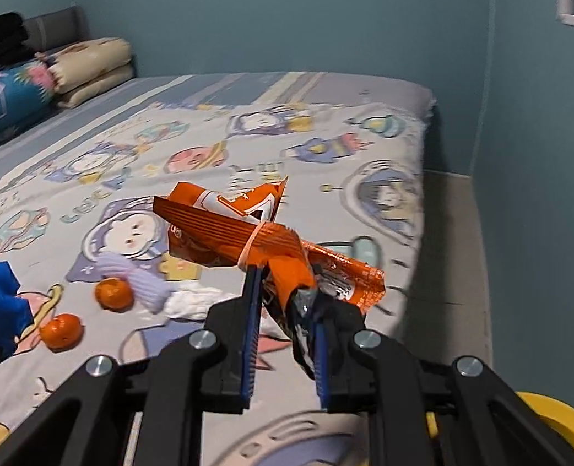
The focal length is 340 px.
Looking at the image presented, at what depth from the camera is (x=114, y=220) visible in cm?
61.6

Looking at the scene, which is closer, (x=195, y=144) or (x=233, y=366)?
(x=233, y=366)

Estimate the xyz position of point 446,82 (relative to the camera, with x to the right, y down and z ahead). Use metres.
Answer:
(0.746, -0.671, 1.328)

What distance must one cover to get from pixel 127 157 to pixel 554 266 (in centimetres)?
108.2

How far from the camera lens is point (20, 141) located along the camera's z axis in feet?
3.640

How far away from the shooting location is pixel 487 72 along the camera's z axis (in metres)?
1.216

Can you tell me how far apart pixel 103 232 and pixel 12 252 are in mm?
229

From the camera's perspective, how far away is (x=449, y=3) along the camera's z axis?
1.094m

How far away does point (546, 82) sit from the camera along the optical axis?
1.983 ft

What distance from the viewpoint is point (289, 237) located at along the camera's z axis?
14.7 centimetres

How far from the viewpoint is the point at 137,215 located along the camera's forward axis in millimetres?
627

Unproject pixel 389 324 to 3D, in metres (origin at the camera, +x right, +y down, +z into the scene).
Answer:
(0.128, 0.118, 0.403)

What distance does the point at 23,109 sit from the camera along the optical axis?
1.153m

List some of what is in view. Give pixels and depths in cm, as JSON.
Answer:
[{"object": "orange wrapper", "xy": [230, 233], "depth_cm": 15.8}]

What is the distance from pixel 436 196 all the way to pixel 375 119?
70.0 cm

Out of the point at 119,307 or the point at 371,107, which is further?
the point at 371,107

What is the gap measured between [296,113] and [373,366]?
0.984m

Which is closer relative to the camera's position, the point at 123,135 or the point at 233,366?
the point at 233,366
